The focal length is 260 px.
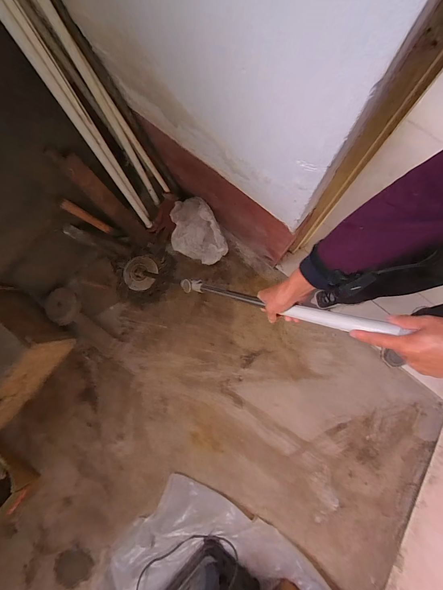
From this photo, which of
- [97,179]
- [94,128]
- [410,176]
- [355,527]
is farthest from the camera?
[355,527]

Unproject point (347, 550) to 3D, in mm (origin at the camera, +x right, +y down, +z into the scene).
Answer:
(498, 1008, 1016)

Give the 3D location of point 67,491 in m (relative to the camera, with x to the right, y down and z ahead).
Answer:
(-0.657, 0.839, 1.098)

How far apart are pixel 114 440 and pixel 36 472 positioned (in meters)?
0.344

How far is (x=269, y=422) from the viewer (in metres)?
1.083

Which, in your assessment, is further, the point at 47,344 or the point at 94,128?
the point at 47,344

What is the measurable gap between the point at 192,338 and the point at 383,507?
0.996 meters

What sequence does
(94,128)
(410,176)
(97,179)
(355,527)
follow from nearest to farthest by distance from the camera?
(410,176), (94,128), (97,179), (355,527)

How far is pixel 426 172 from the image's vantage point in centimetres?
30.6

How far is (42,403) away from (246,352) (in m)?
0.913

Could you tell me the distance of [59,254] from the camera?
103.2 cm

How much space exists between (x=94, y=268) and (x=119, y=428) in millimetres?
710

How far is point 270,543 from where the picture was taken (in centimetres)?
102.1

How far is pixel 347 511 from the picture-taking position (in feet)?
3.345

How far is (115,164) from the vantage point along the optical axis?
2.938 feet

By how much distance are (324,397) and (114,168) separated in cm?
119.4

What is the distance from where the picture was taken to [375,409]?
1.058 metres

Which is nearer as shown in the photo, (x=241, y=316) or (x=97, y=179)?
(x=97, y=179)

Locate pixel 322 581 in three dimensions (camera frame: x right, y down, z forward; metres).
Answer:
(0.386, 1.092, 0.981)

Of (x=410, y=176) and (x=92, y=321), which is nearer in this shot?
(x=410, y=176)

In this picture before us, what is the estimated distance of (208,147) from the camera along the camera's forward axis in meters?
0.646

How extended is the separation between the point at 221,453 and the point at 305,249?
931 mm

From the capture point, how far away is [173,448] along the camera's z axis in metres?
1.092
